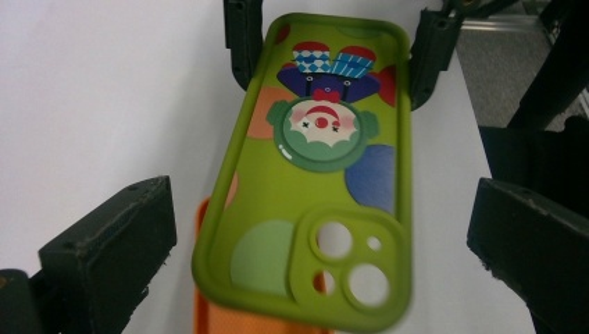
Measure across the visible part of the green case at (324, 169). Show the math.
Real size ≈ 6.3 cm
Edge pixels: (226, 156), (410, 182)
Size in pixels = sqrt((410 - 226)^2 + (182 - 156)^2) = 186 px
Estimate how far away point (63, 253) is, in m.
0.060
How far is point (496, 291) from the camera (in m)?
0.182
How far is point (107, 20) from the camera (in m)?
0.288
